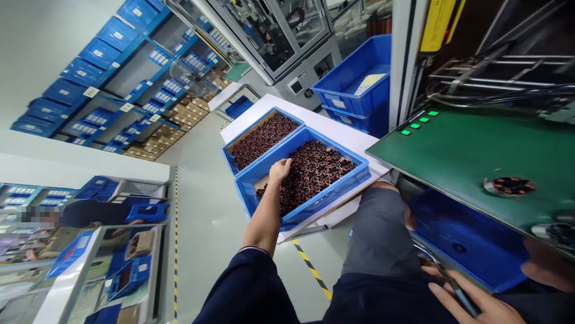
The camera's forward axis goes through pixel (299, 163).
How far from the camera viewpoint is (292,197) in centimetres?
56.3

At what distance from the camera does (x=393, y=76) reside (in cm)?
38.5

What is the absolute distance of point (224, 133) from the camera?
4.434 ft

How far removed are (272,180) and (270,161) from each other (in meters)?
0.178

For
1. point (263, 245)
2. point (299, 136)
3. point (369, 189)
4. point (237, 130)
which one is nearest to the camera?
point (263, 245)

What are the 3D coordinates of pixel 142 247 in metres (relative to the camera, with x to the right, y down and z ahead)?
(-2.435, 1.728, 2.184)

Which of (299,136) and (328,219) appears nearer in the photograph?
(299,136)

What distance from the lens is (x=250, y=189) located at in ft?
2.227

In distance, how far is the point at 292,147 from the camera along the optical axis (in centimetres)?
65.1

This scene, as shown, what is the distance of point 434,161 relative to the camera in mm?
405

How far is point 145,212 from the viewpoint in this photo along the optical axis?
277.2 centimetres

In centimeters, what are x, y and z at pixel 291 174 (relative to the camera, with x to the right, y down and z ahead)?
(-3.4, 6.2, 61.5)

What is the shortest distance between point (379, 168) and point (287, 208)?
0.409 meters

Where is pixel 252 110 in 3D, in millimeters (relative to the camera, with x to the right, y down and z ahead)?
(-448, -671, 1349)

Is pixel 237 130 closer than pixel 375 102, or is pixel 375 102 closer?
pixel 375 102

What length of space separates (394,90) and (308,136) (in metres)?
0.352

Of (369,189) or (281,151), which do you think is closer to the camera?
(369,189)

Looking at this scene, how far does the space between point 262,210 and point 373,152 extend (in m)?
0.441

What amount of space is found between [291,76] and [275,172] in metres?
1.321

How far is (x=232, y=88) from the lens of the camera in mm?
1795

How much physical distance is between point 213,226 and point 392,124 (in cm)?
239.6

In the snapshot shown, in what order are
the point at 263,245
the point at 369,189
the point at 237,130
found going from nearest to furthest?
1. the point at 263,245
2. the point at 369,189
3. the point at 237,130

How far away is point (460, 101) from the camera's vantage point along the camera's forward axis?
41.8cm
